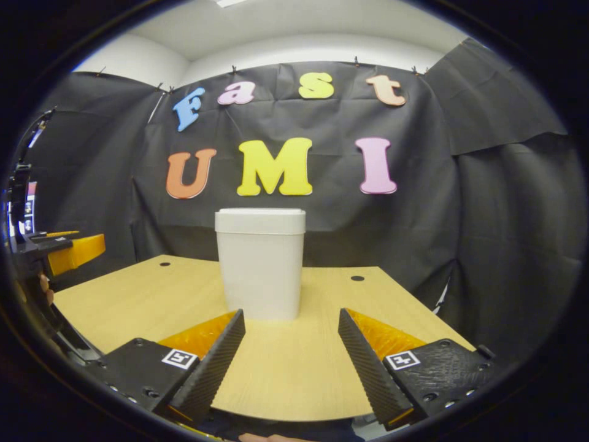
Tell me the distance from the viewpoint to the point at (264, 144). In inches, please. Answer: approximately 34.4 inches
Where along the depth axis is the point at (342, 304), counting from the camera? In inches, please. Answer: approximately 20.6 inches
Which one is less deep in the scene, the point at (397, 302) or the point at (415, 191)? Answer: the point at (397, 302)
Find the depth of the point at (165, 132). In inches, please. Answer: approximately 36.0 inches
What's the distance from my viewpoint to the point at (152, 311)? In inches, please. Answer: approximately 15.2 inches
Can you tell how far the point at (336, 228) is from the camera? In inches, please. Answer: approximately 32.9 inches
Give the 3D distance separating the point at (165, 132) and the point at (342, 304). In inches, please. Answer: approximately 54.3 inches
